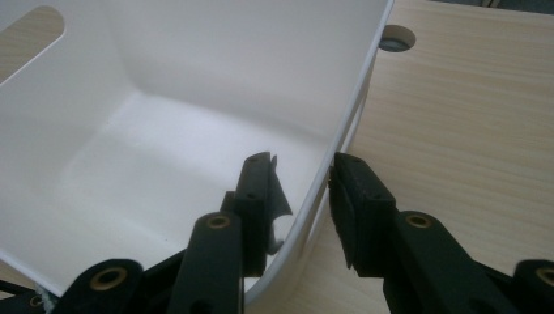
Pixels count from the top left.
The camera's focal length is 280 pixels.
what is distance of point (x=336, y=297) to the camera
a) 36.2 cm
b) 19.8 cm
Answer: b)
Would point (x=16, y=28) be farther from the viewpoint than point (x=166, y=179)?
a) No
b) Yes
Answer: b)
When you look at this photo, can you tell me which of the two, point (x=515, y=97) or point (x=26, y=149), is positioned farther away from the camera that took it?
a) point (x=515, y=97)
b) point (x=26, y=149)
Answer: a)
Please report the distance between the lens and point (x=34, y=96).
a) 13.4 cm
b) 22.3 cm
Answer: b)
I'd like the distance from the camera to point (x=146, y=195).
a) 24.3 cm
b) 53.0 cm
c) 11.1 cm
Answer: a)
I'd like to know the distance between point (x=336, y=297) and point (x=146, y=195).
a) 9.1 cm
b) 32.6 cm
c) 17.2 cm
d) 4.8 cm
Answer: c)
